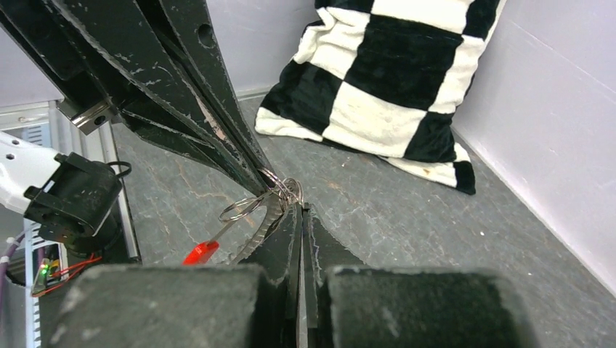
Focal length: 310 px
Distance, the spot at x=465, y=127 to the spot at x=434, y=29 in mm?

Straight line: 334 mm.

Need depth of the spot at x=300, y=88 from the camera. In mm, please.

I'd estimate 625 mm.

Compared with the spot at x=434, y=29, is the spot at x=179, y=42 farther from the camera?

No

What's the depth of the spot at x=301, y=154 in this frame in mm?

It's roughly 611 mm from the lens.

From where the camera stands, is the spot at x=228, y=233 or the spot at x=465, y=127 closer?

The spot at x=228, y=233 is nearer the lens.

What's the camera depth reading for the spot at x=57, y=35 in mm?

It's about 108 mm away.

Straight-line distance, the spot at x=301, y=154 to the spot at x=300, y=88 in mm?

134 mm

